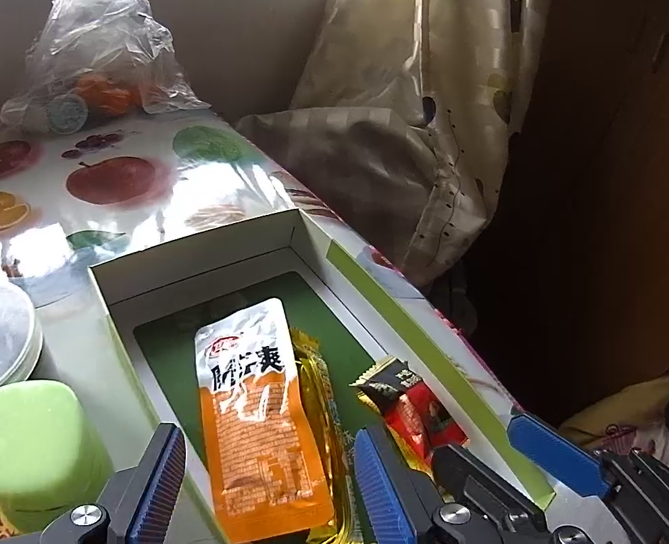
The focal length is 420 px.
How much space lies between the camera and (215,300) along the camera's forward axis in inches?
9.82

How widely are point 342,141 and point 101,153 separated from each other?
1.141ft

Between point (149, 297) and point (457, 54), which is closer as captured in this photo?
point (149, 297)

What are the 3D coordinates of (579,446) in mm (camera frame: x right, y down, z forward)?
(111, 70, 148)

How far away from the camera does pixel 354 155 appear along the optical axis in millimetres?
602

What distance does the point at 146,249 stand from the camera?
0.22 meters

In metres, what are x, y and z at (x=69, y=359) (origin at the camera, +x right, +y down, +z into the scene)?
(-0.146, 0.046, 0.194)

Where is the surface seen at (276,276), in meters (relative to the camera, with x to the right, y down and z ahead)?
(-0.039, 0.003, 0.278)

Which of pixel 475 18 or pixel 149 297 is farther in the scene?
pixel 475 18

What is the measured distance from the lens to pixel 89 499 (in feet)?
0.38

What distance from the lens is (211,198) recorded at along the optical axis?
0.33 m

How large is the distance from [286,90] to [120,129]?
1.189 ft

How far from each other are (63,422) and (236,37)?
24.72 inches

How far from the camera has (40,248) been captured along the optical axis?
24.6 centimetres

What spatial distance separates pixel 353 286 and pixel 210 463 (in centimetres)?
14.0

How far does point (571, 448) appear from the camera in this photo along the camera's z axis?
0.15m

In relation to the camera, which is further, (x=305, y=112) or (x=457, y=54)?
(x=305, y=112)

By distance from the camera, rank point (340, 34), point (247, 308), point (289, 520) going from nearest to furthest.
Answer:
1. point (289, 520)
2. point (247, 308)
3. point (340, 34)

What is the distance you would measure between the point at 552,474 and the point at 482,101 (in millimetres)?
547

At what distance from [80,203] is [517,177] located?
0.75 metres

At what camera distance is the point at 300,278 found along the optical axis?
0.926 feet

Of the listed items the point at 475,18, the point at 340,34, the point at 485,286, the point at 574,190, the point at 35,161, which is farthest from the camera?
the point at 485,286

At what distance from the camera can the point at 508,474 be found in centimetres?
19.9
